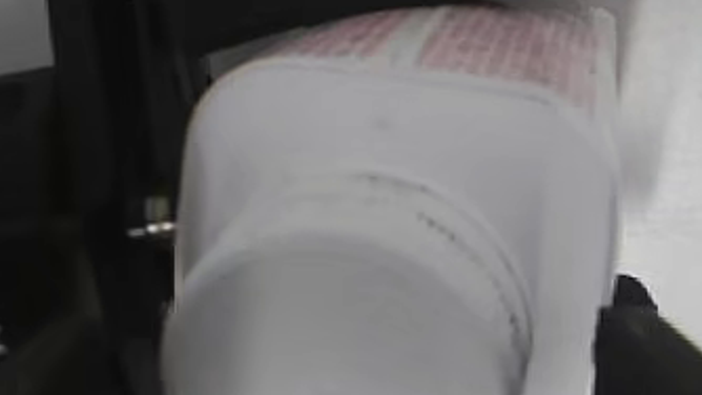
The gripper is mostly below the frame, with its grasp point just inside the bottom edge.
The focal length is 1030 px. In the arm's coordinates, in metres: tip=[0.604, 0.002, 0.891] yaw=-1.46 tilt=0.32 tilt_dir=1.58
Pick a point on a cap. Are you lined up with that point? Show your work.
Cap: pixel (347, 381)
Going straight down, the gripper lands at: (352, 389)
Error right in the picture ≈ 0.003 m
Error up in the picture ≈ 0.010 m
Picture right, in the arm's axes = (cos(yaw), sin(yaw)) = (cos(-1.46), sin(-1.46)) = (0.111, -0.994)
Picture up, in the arm's axes = (-sin(yaw), cos(yaw)) = (0.994, 0.111)
Move = error right × picture right + error up × picture up = 0.003 × (0.111, -0.994) + 0.010 × (0.994, 0.111) = (0.010, -0.002) m
Target = tip + move = (0.604, 0.002) + (0.010, -0.002) = (0.614, 0.000) m
Distance to move = √(0.010² + (-0.002)²) = 0.010 m
Lined up (within 0.02 m)? 0.010 < 0.02, so yes
